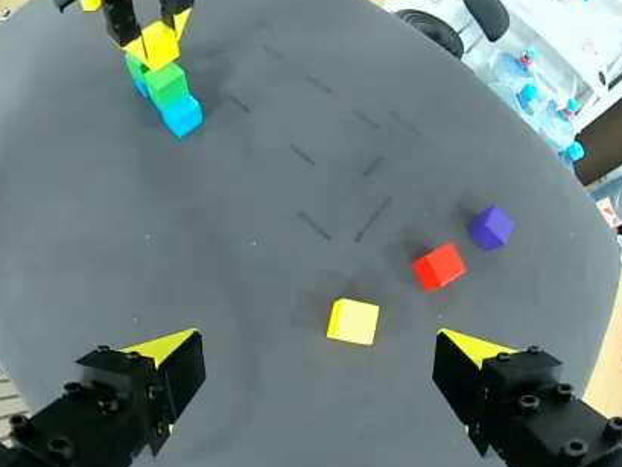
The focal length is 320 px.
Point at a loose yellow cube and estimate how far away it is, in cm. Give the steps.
Position in the image: (352, 323)
Edge pixels: (349, 343), (357, 299)
Apparent size = √((357 - 349)² + (343 - 299)²) = 45 px
Physical size ≈ 3.4 cm
Depth = focal length · physical size / apparent size = 320 · 3.4 / 45 = 24.2 cm
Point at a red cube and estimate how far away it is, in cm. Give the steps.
Position in the image: (438, 268)
Edge pixels: (419, 278), (460, 257)
Apparent size = √((460 - 419)² + (278 - 257)²) = 46 px
Physical size ≈ 4.0 cm
Depth = focal length · physical size / apparent size = 320 · 4.0 / 46 = 27.8 cm
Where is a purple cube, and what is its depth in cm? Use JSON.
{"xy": [488, 225], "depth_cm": 28.3}
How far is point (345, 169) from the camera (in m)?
0.31
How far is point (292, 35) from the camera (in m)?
0.36
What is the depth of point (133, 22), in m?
0.17
